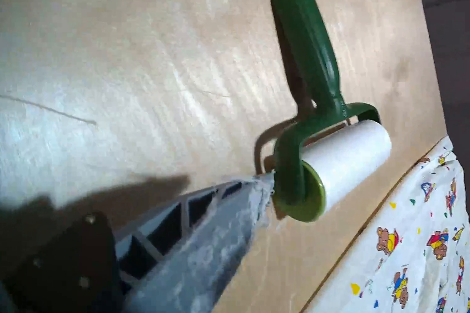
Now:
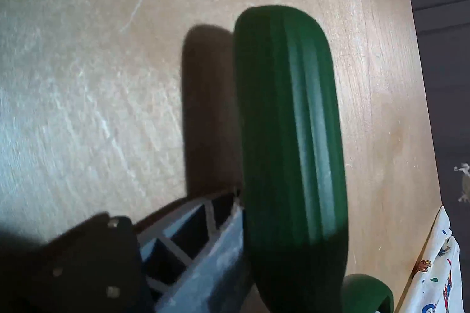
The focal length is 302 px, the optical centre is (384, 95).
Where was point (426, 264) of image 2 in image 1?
[427, 159]
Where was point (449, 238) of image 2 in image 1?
[450, 155]
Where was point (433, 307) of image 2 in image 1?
[430, 185]
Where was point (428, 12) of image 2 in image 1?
out of view
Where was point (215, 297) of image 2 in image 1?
on the gripper
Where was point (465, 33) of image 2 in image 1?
out of view
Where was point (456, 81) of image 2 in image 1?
out of view
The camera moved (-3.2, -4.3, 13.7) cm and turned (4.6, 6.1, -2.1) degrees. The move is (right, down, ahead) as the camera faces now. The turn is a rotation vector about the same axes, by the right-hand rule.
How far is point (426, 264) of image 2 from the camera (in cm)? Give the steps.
Same point in image 1: (427, 159)
Lens distortion: too large to triangulate
Depth ~ 29.6 cm
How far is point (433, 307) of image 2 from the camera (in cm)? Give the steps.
Same point in image 1: (430, 185)
Lens distortion: too large to triangulate
Depth ~ 26.7 cm
